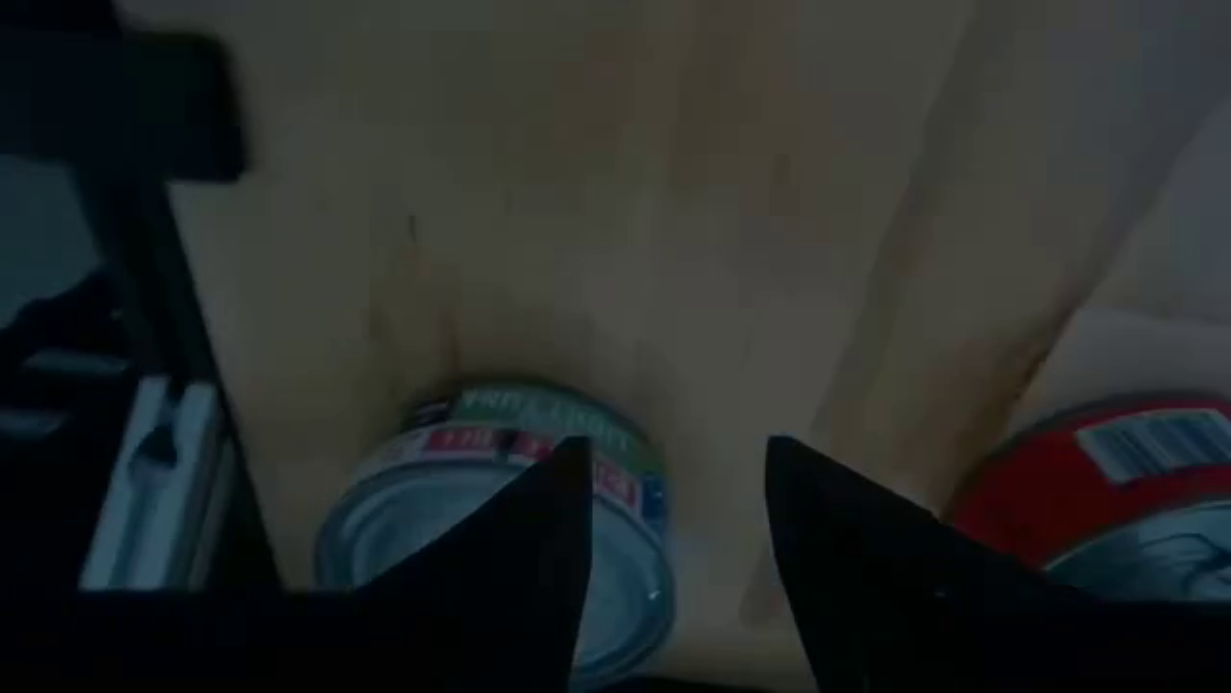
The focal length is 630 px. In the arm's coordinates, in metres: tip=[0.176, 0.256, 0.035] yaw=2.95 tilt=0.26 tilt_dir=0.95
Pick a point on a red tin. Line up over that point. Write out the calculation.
Red tin: at (1105, 480)
Spot straight below the gripper: (686, 345)
Offset right in the picture: about 0.092 m
Offset up in the picture: about -0.021 m
Picture right, in the arm's axes = (cos(yaw), sin(yaw)) = (cos(2.95), sin(2.95)) = (-0.982, 0.190)
Picture up, in the arm's axes = (-sin(yaw), cos(yaw)) = (-0.190, -0.982)
Move = offset right * picture right + offset up * picture up = 0.092 * (-0.982, 0.190) + (-0.021) * (-0.190, -0.982) = (-0.086, 0.038) m
Target = tip + move = (0.176, 0.256) + (-0.086, 0.038) = (0.090, 0.294) m
Length of the move = sqrt((-0.086)^2 + 0.038^2) = 0.094 m
Already lined up (within 0.02 m)? 0.094 >= 0.02, so no
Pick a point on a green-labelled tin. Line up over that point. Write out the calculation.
Green-labelled tin: at (412, 514)
Spot straight below the gripper: (686, 345)
Offset right in the picture: about -0.056 m
Offset up in the picture: about -0.029 m
Picture right, in the arm's axes = (cos(yaw), sin(yaw)) = (cos(2.95), sin(2.95)) = (-0.982, 0.190)
Picture up, in the arm's axes = (-sin(yaw), cos(yaw)) = (-0.190, -0.982)
Move = offset right * picture right + offset up * picture up = -0.056 * (-0.982, 0.190) + (-0.029) * (-0.190, -0.982) = (0.061, 0.018) m
Target = tip + move = (0.176, 0.256) + (0.061, 0.018) = (0.237, 0.274) m
Length of the move = sqrt(0.061^2 + 0.018^2) = 0.064 m
Already lined up (within 0.02 m)? 0.064 >= 0.02, so no
